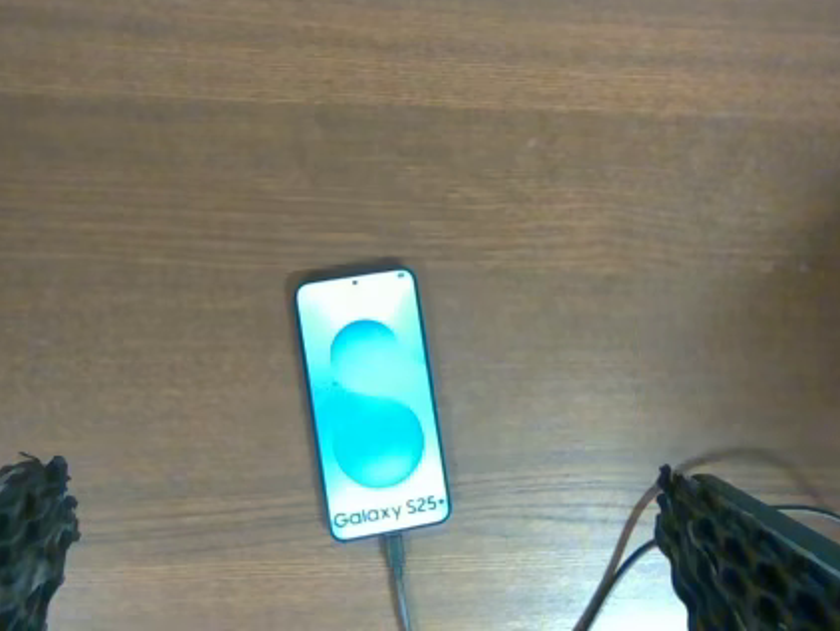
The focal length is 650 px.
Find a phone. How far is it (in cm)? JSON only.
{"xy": [363, 335], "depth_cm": 39.4}
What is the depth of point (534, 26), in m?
0.425
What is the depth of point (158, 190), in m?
0.392
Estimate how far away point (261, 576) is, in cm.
38.7
